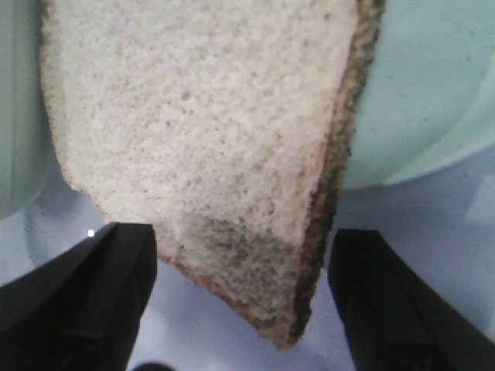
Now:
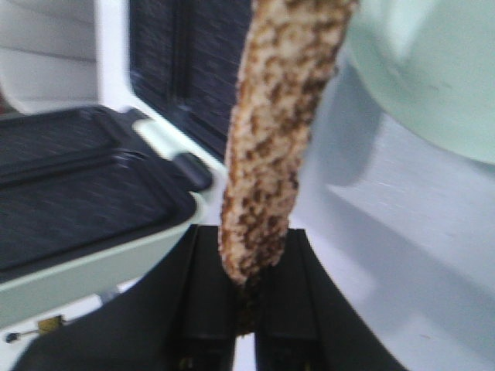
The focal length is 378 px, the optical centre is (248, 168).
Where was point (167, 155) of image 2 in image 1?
out of view
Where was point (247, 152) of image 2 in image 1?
moved
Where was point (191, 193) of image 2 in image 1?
out of view
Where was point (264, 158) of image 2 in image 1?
moved
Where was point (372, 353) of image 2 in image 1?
on the gripper
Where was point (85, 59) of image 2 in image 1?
out of view
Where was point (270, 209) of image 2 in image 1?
moved
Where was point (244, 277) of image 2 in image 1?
moved
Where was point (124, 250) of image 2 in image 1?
out of view
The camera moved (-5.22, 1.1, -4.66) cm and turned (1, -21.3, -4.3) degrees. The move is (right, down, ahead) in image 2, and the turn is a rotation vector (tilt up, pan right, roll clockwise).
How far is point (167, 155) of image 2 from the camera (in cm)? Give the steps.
Same point in image 1: out of view, so can't triangulate
Depth by eye ~ 31.0 cm
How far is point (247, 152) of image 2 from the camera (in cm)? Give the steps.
Same point in image 1: it moved, so can't triangulate
Depth by eye ~ 7.5 cm
